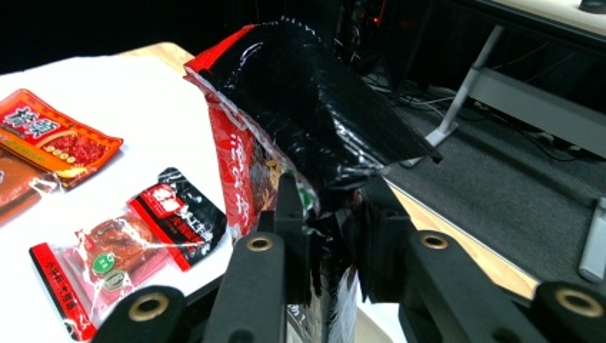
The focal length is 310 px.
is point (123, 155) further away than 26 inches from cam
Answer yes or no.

No

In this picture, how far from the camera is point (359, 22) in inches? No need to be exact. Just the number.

69

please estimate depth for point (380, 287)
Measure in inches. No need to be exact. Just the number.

3

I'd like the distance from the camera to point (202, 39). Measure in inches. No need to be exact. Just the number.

58

